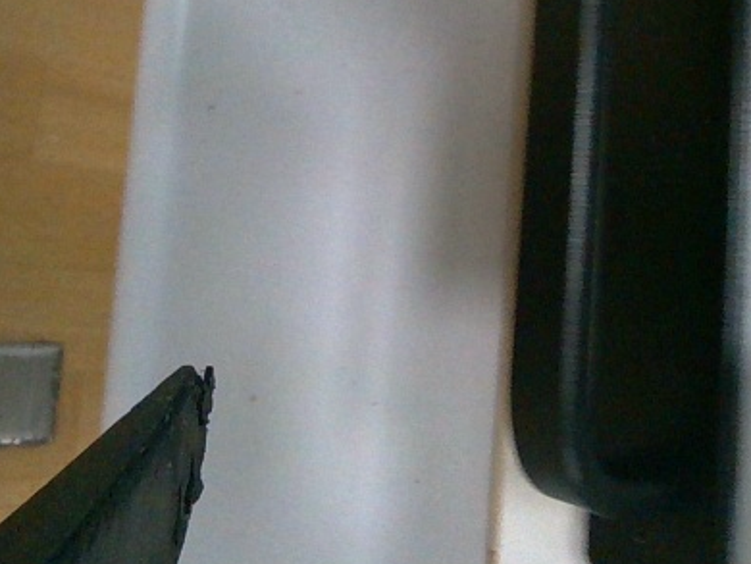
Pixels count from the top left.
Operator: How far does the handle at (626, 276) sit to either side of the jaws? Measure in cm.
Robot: Right 2.4 centimeters.
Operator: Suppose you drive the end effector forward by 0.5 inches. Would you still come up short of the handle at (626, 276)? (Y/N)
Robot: Y.
